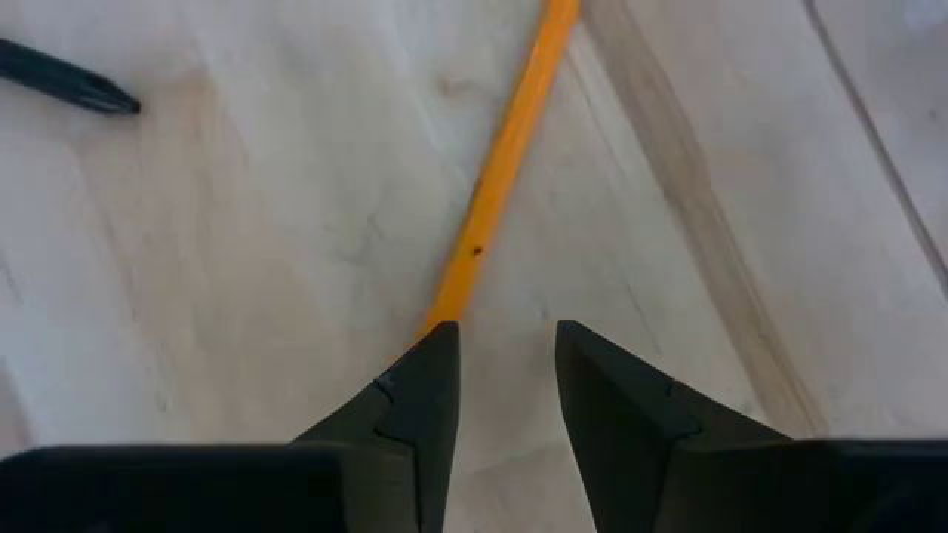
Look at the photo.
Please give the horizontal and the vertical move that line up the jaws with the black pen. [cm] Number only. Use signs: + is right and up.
[-12.3, 6.0]

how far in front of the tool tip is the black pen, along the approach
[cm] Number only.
3.7

